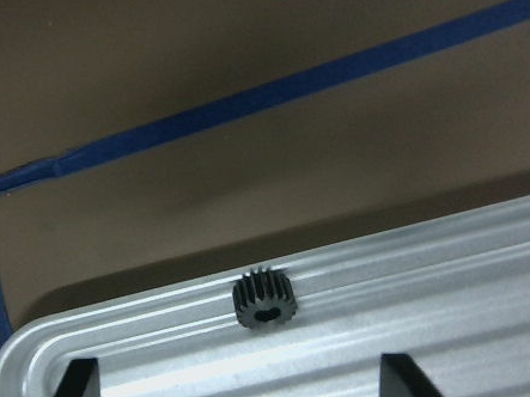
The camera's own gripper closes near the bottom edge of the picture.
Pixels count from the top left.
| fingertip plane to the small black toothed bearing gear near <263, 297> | 1.3 in |
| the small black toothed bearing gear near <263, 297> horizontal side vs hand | right |
